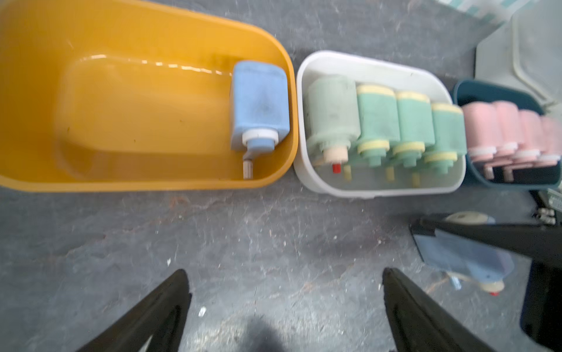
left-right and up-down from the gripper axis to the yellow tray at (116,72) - 18.6 cm left, then 8.1 cm up
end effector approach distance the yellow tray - 17.7 cm
